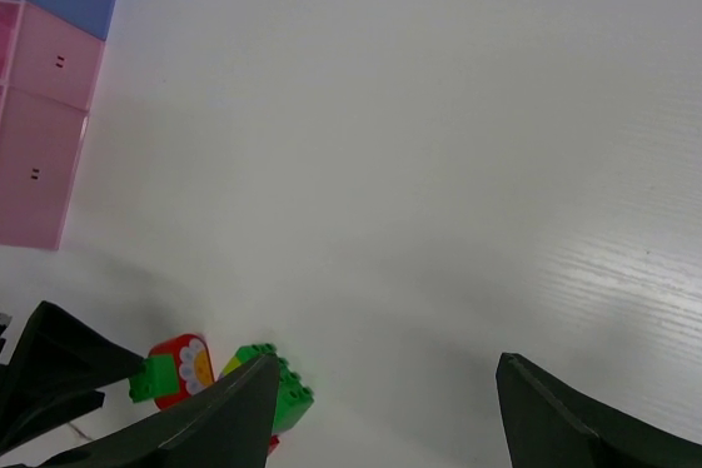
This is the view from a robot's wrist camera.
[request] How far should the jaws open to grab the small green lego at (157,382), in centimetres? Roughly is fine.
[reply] 4
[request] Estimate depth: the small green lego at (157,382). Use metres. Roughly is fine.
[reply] 0.37
